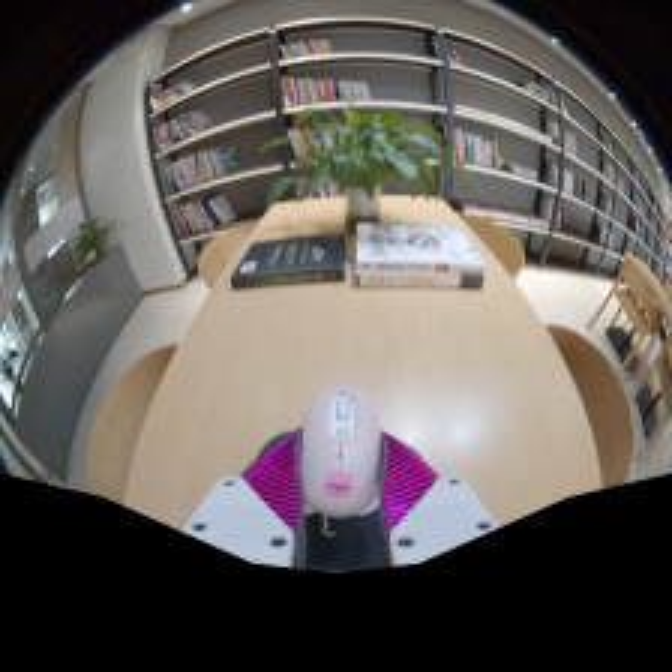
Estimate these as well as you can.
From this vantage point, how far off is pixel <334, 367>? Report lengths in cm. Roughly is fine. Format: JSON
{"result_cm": 38}
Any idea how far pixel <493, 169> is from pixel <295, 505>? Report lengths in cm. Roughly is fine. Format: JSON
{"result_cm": 217}
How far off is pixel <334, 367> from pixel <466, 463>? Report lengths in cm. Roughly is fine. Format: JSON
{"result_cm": 22}
